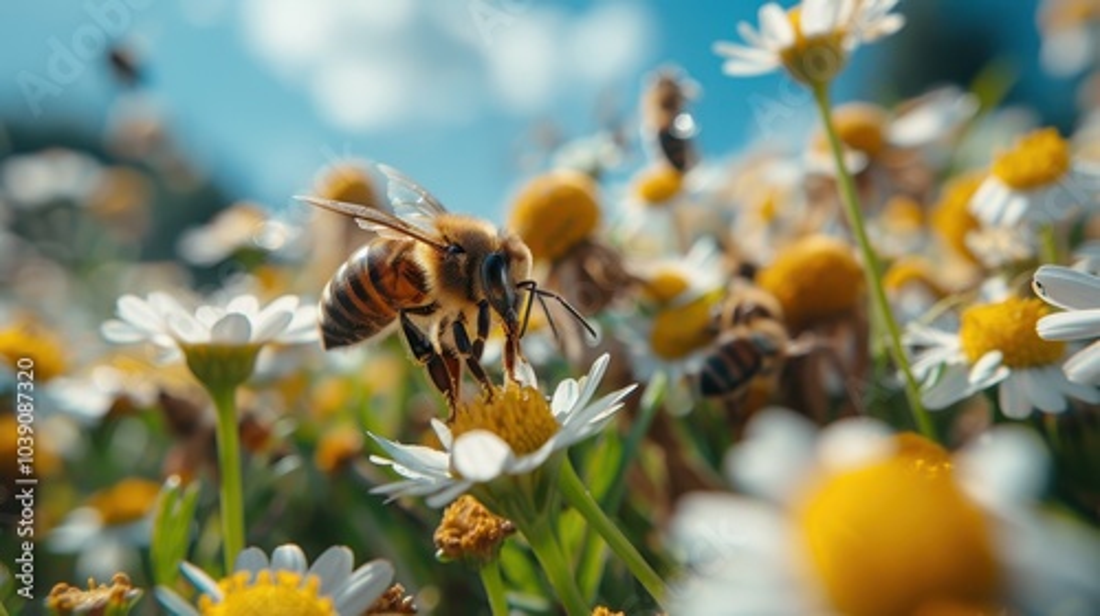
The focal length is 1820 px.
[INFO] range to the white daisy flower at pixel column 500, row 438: 10 cm
